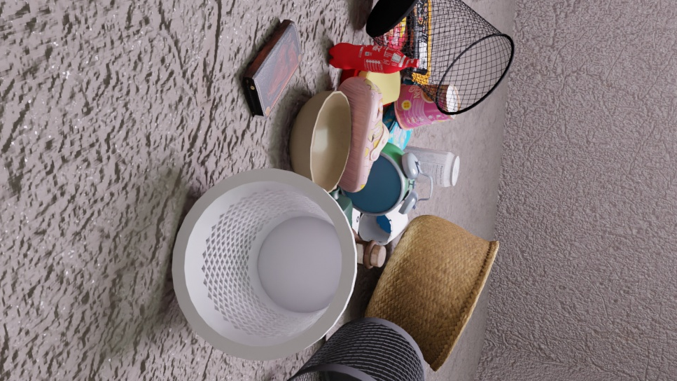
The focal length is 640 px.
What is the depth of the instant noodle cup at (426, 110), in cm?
129.1
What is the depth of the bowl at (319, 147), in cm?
94.0
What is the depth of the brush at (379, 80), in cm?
112.7
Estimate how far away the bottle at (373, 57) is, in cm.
98.8
